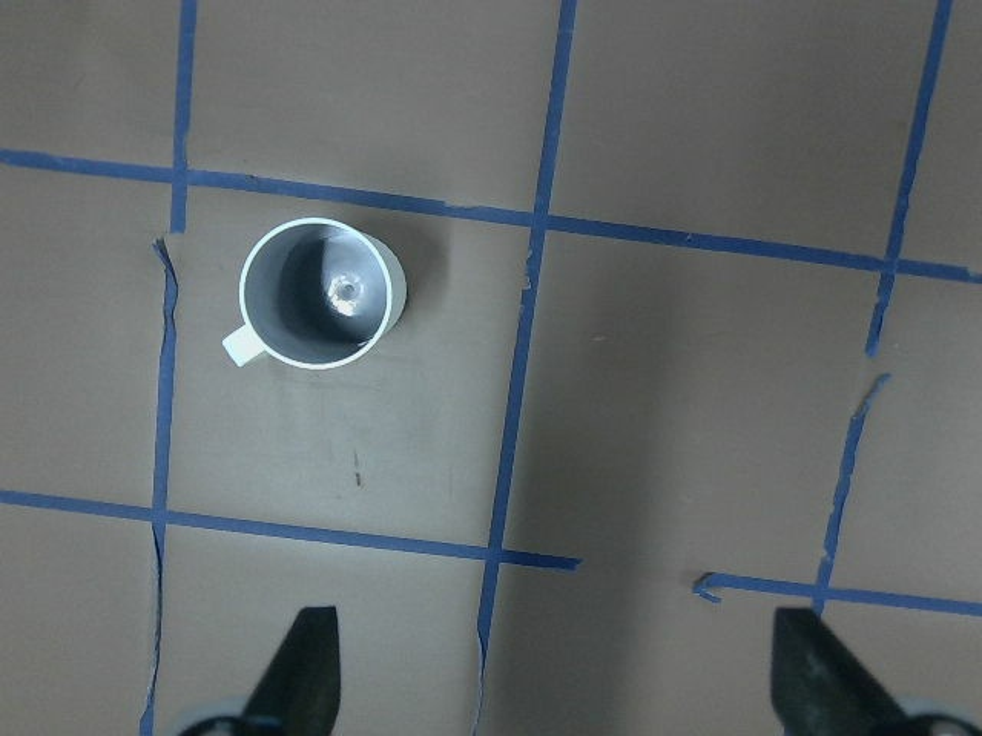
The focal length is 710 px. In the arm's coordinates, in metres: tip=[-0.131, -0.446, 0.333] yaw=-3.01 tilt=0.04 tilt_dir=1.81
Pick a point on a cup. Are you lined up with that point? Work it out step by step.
Cup: pixel (322, 287)
Spot straight below the gripper: (511, 382)
Error right in the image ≈ -0.127 m
Error up in the image ≈ 0.066 m
Image right, in the arm's axes = (cos(yaw), sin(yaw)) = (cos(-3.01), sin(-3.01)) = (-0.991, -0.131)
Image up, in the arm's axes = (-sin(yaw), cos(yaw)) = (0.131, -0.991)
Move = error right × image right + error up × image up = -0.127 × (-0.991, -0.131) + 0.066 × (0.131, -0.991) = (0.135, -0.049) m
Goal = tip + move = (-0.131, -0.446) + (0.135, -0.049) = (0.004, -0.495) m
Length of the move = √(0.135² + (-0.049)²) = 0.144 m
Lined up (within 0.02 m)? 0.144 ≥ 0.02, so no
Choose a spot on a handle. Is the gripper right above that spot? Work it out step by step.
Handle: pixel (240, 353)
Spot straight below the gripper: (511, 382)
Error right in the image ≈ -0.182 m
Error up in the image ≈ 0.023 m
Image right, in the arm's axes = (cos(yaw), sin(yaw)) = (cos(-3.01), sin(-3.01)) = (-0.991, -0.131)
Image up, in the arm's axes = (-sin(yaw), cos(yaw)) = (0.131, -0.991)
Move = error right × image right + error up × image up = -0.182 × (-0.991, -0.131) + 0.023 × (0.131, -0.991) = (0.183, 0.001) m
Goal = tip + move = (-0.131, -0.446) + (0.183, 0.001) = (0.052, -0.445) m
Length of the move = √(0.183² + 0.001²) = 0.183 m
Lined up (within 0.02 m)? 0.183 ≥ 0.02, so no
